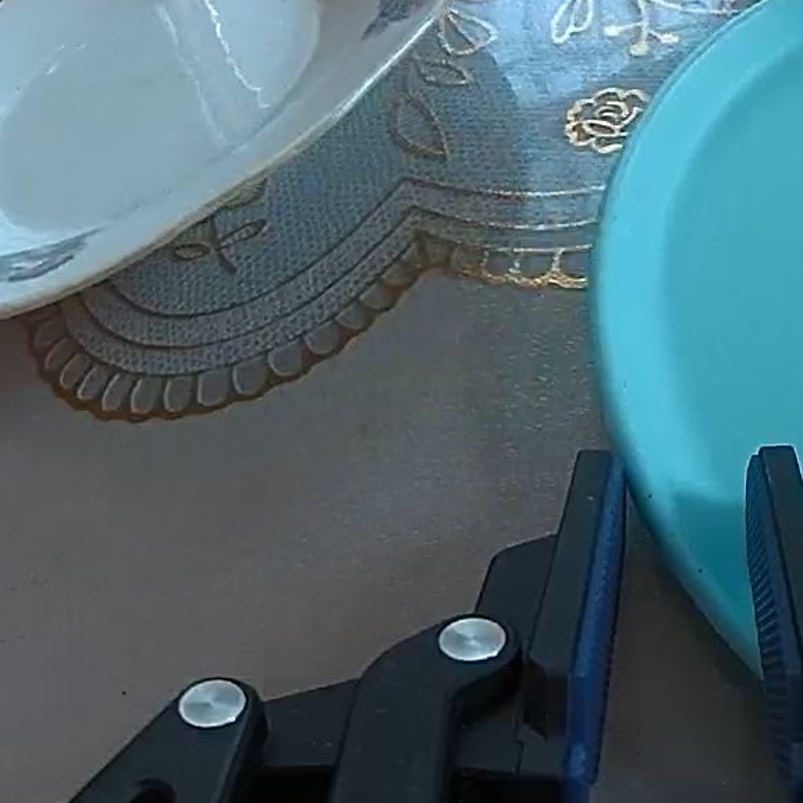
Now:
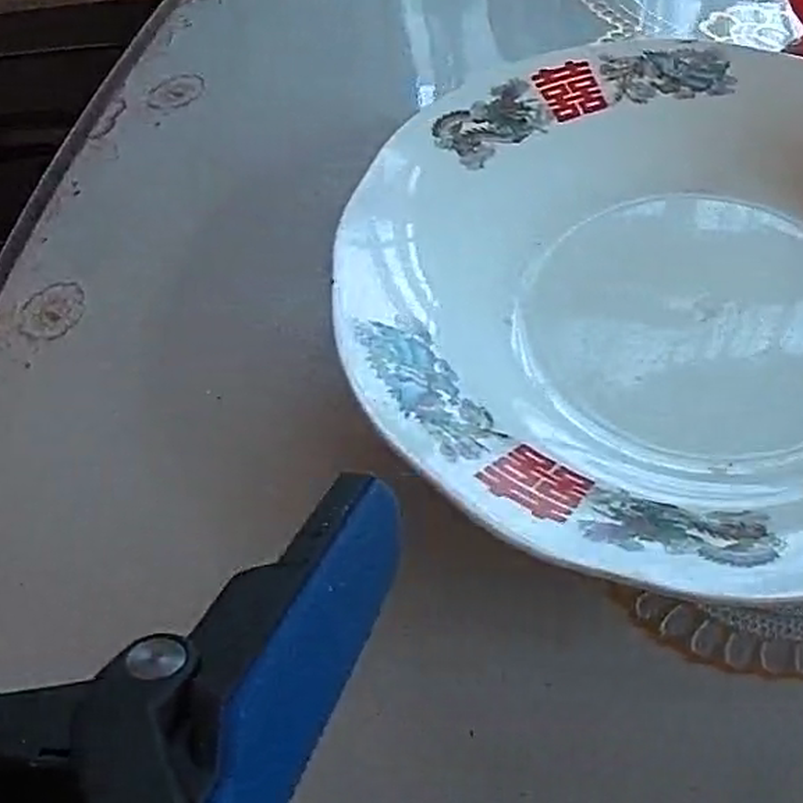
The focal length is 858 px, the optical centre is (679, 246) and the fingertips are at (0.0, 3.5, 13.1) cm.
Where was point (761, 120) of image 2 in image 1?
out of view
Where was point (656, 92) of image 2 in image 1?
out of view
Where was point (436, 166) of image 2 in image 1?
out of view
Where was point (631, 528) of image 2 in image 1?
out of view
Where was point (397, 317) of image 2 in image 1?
out of view
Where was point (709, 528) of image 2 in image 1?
[37, 256]
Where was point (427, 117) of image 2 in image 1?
out of view
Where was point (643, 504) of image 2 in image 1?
[2, 257]
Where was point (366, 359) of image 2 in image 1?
out of view
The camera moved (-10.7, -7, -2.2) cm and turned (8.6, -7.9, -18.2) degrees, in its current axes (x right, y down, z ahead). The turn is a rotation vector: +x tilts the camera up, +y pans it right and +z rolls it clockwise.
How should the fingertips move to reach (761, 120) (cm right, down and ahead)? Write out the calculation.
In image 1: out of view, so can't triangulate
Depth by eye ≈ 28.3 cm
Right of the camera = (x − centre x) × depth / focal length = (761 − 679) × 28.3 / 858 = 2.7 cm
Down from the camera = (y − centre y) × depth / focal length = (120 − 246) × 28.3 / 858 = -4.2 cm
From the fingertips = (right, down, depth) − fingertips = (2.7, -4.2, 28.3) − (0.0, 3.5, 13.1) = (2.7, -7.7, 15.2) cm
Between the fingers? no
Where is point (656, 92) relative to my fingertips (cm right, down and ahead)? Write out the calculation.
In image 1: out of view, so can't triangulate
Depth by eye ≈ 28.2 cm
Right of the camera = (x − centre x) × depth / focal length = (656 − 679) × 28.2 / 858 = -0.8 cm
Down from the camera = (y − centre y) × depth / focal length = (92 − 246) × 28.2 / 858 = -5.1 cm
From the fingertips = (right, down, depth) − fingertips = (-0.8, -5.1, 28.2) − (0.0, 3.5, 13.1) = (-0.8, -8.6, 15.1) cm
Between the fingers? no
